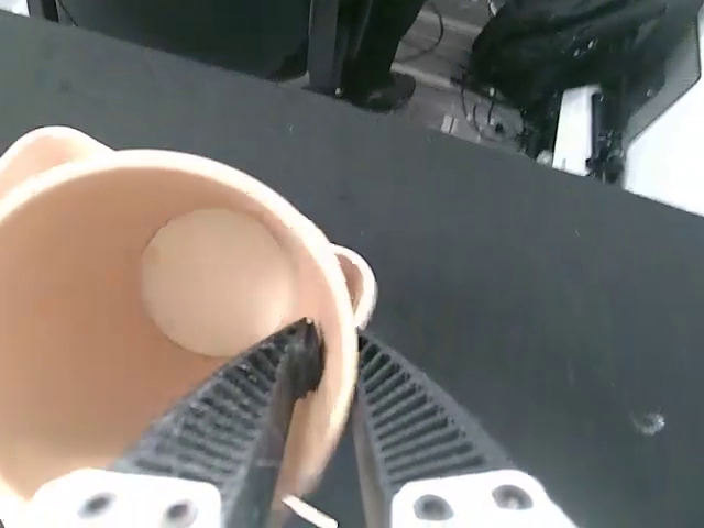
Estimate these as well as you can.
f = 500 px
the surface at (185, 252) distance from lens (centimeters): 17
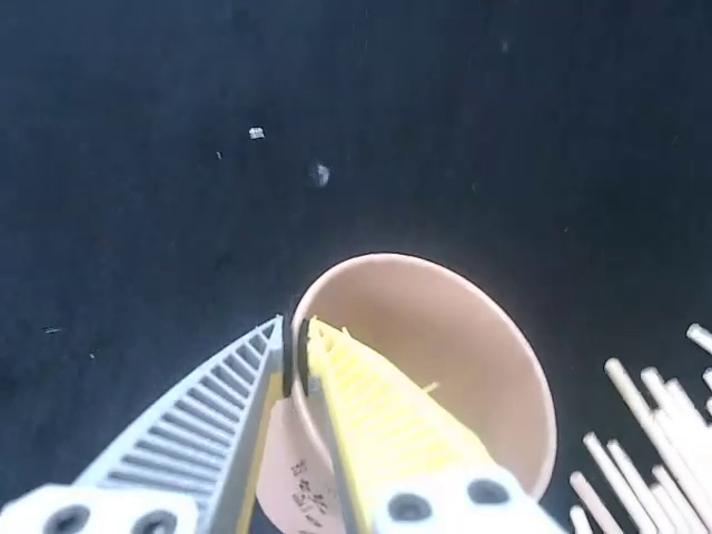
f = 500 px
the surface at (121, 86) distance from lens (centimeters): 22
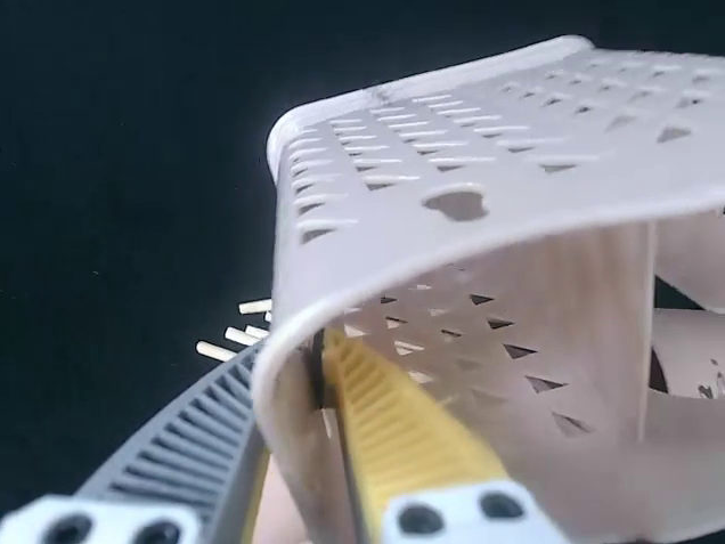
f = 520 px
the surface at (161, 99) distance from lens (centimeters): 26
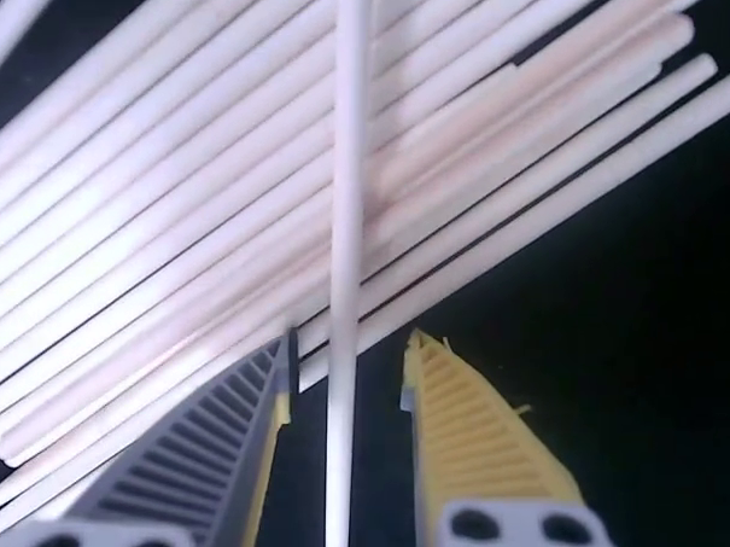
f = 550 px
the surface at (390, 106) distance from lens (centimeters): 12
